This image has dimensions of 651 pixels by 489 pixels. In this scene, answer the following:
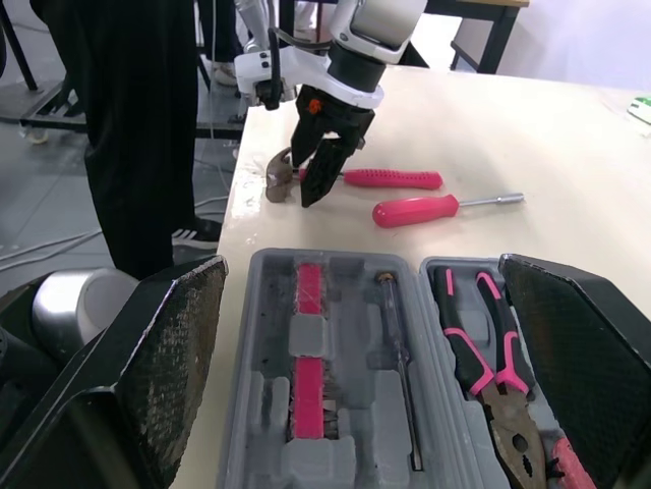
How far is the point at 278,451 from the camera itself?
20.6cm

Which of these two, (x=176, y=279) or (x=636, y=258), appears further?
(x=636, y=258)

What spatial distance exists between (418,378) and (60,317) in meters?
0.278

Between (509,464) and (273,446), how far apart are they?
12.5cm

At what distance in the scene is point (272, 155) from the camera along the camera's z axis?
43.3cm

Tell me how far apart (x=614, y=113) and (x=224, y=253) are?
634 mm

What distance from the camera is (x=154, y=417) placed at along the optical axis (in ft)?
0.201

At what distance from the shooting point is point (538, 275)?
3.30 inches

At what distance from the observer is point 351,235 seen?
34.5 cm

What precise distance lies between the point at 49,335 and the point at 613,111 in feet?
2.571

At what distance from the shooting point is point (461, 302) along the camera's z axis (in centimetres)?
28.5

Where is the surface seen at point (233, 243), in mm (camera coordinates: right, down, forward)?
(-77, -1, 329)

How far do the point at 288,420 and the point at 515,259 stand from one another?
0.165 metres

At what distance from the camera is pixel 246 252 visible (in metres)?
0.322

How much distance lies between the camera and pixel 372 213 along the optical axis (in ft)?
1.178

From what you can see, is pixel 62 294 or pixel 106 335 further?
pixel 62 294

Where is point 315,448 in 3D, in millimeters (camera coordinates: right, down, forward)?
(-6, 106, 207)

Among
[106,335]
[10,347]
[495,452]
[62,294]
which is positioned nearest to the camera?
[106,335]

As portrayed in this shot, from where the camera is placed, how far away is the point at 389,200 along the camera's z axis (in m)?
0.387

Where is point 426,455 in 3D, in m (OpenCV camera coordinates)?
(0.054, 0.112, 0.210)

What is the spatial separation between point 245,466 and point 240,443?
0.011m

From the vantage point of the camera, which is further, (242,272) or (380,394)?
(242,272)

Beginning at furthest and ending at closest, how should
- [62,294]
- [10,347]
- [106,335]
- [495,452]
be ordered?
[62,294] > [10,347] > [495,452] > [106,335]
